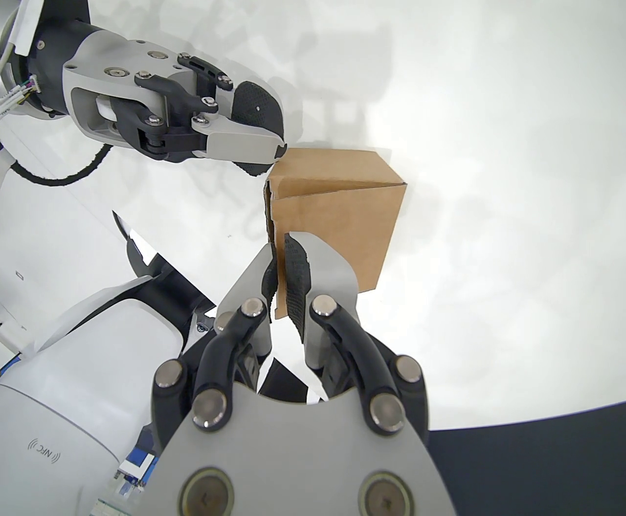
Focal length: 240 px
Please give distance of the spot at pixel (x=422, y=313) from the carton at pixel (x=337, y=220). A rough figure will do.
0.21 m
camera to the carton at pixel (x=337, y=220) distance pls
A rough figure will do.
0.14 m
Find the distance between the spot at pixel (x=538, y=390) and the camera. A rough figure will do.
0.28 m
Distance between the spot at pixel (x=457, y=18) and the spot at pixel (x=133, y=367) please
A rough figure will do.
0.54 m
Depth to the spot at pixel (x=133, y=367), please. A rough figure will do.
0.35 m
Which is farther away in this picture, the spot at pixel (x=65, y=379) or the spot at pixel (x=357, y=103)?
the spot at pixel (x=65, y=379)
Depth estimate for the spot at pixel (x=422, y=313), please. A rough figure will do.
0.27 m
